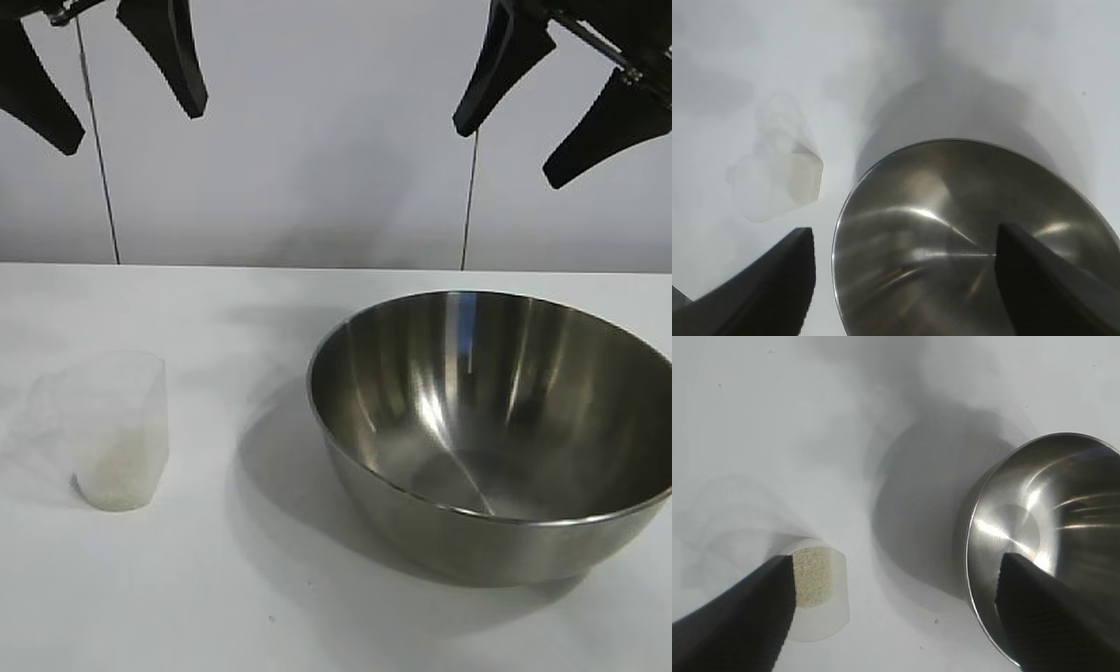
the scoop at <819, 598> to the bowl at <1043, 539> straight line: 23.7 centimeters
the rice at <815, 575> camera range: 33.5 centimeters
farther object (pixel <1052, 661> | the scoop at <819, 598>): the scoop at <819, 598>
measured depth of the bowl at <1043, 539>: 38.7 centimeters
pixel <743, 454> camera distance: 32.5 centimeters
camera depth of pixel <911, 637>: 38.4 centimeters
